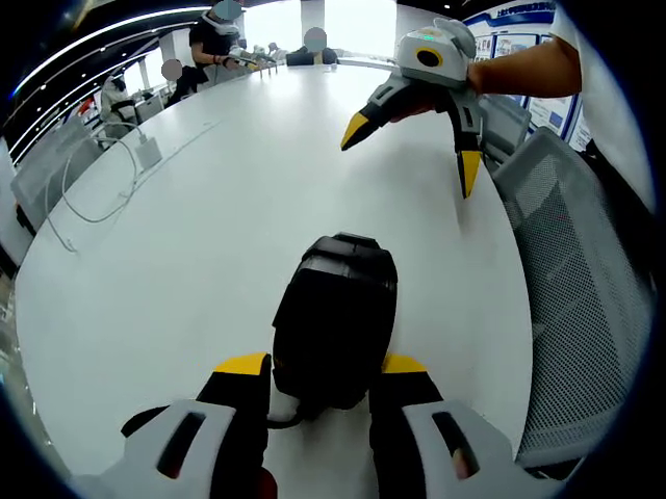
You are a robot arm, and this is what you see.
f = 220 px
So how far away from us is point (194, 374) in this picture?
12.7 cm
So how far away from us is the black tape measure at (336, 306) in this picture?
7.4 cm
So how far away from us is point (169, 340) in this picture?
14.0 cm
